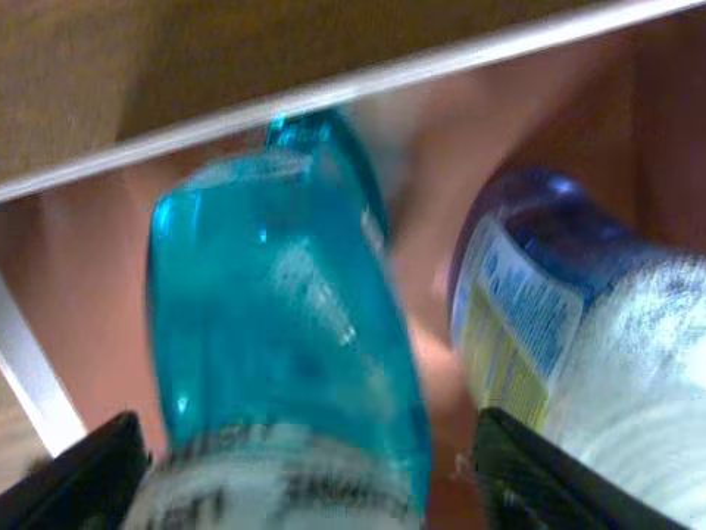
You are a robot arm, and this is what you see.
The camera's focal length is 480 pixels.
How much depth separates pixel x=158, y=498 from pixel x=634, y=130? In this image, pixel x=634, y=130 is behind pixel x=158, y=498 by roughly 11.6cm.
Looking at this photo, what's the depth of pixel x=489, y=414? The distance between the lens and pixel x=489, y=414 is 9.1cm.
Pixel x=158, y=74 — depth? The camera is separated from pixel x=158, y=74 by 17.6cm.
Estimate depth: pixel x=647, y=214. From the viewpoint of this photo, pixel x=647, y=214 is 18.1cm away.
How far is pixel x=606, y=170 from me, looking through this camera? From the lens, pixel x=606, y=170 is about 18.6cm away.
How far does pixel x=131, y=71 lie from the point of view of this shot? The z-distance from the camera to pixel x=131, y=71 is 17.5cm.
